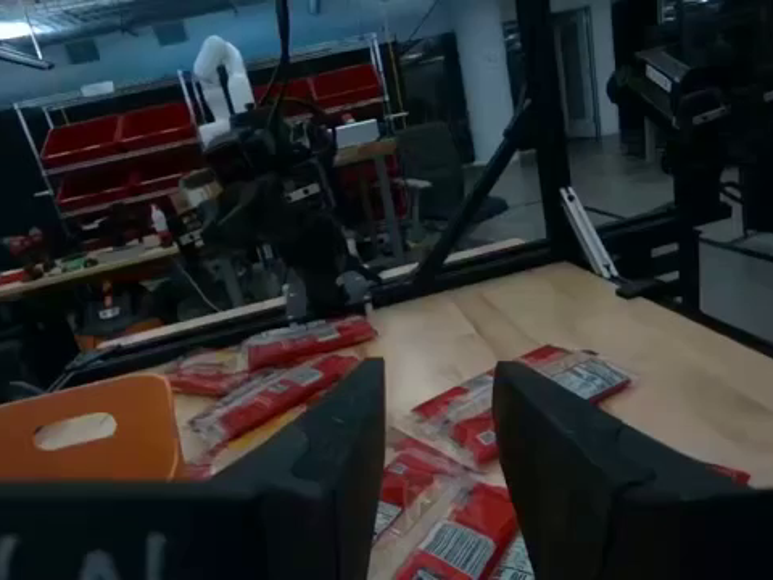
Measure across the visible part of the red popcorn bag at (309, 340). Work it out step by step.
Physical size ≈ 16.1 cm
Opposite edges: (246, 353), (372, 328)
Size in pixels = sqrt((372 - 246)^2 + (353 - 328)^2) = 128 px
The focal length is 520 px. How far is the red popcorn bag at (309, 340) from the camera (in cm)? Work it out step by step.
Distance from the camera = focal length * physical size / size in pixels = 520 * 16.1 / 128 = 65.4 cm
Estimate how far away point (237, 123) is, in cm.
57.9
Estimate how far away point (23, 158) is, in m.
3.832
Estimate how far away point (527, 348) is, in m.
0.539
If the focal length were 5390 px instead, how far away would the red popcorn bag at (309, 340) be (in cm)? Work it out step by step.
Distance from the camera = focal length * physical size / size in pixels = 5390 * 16.1 / 128 = 678.0 cm
